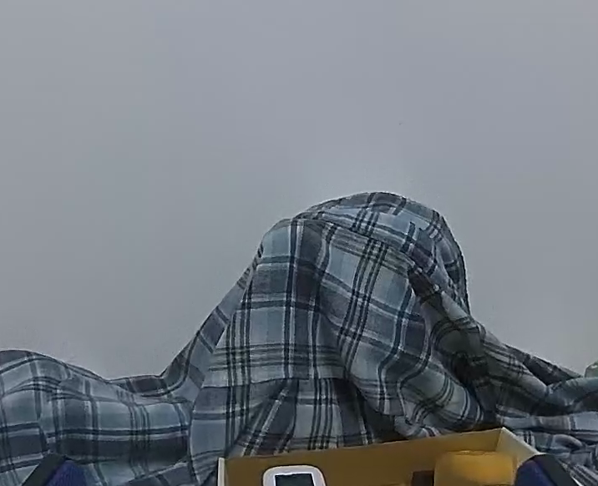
The point at (x=137, y=125) lies at roughly 19.3 inches from the camera.
The point at (x=54, y=277) lies at roughly 19.0 inches from the camera.
The point at (x=337, y=150) lies at roughly 20.7 inches from the camera.
The point at (x=2, y=51) lies at roughly 18.1 inches from the camera.
The point at (x=585, y=319) lies at roughly 23.3 inches from the camera.
